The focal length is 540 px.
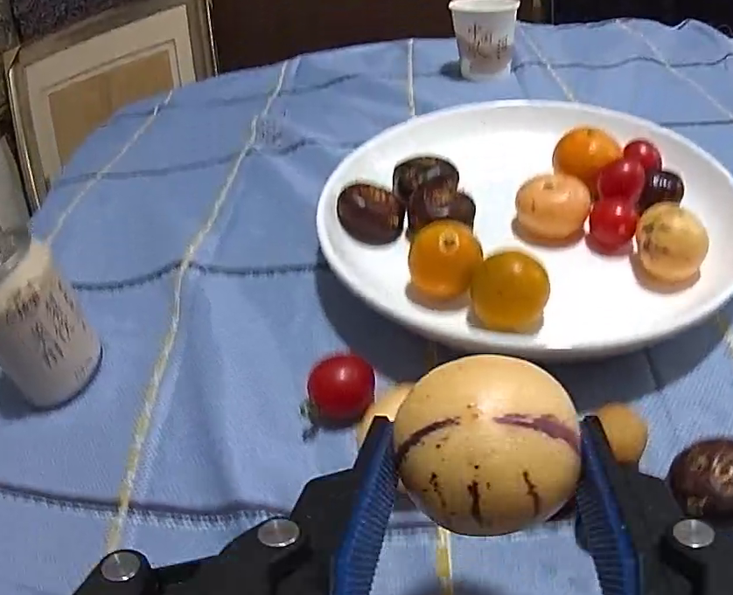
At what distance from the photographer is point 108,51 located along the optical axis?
1.185 m

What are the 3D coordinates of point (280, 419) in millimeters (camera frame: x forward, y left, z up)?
(247, 42, -57)

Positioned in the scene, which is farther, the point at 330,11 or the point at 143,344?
the point at 330,11

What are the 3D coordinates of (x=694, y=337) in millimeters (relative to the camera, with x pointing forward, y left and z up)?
(236, -164, -21)

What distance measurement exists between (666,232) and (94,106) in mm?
1423

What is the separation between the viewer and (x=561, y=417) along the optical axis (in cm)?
9.7

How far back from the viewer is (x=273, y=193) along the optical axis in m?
0.401

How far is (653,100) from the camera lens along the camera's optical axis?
1.470ft

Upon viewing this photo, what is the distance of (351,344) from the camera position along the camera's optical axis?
0.910 feet

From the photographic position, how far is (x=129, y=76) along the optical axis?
3.987 feet

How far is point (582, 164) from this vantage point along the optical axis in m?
0.307

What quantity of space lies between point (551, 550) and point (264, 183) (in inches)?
13.20

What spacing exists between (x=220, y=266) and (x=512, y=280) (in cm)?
19.3

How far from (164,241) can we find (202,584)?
34.1 cm

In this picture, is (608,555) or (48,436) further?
(48,436)

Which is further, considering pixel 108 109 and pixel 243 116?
pixel 108 109

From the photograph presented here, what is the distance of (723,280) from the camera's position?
22.7 cm
